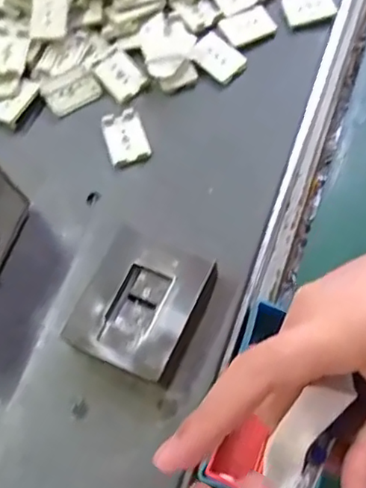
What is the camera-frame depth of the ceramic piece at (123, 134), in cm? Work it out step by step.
Opposite edges: (111, 113), (129, 166)
Actual size across the line of sight: about 3.9 cm
Size in pixels = sqrt((129 - 111)^2 + (166 - 113)^2) = 56 px
Focal length: about 590 px
Depth = focal length * actual size / size in pixels = 590 * 3.9 / 56 = 41.1 cm
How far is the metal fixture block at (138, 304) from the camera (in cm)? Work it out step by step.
Opposite edges: (170, 247), (113, 366)
Actual size across the line of sight: about 8.1 cm
Size in pixels = sqrt((170 - 113)^2 + (366 - 247)^2) = 132 px
Depth = focal length * actual size / size in pixels = 590 * 8.1 / 132 = 36.2 cm
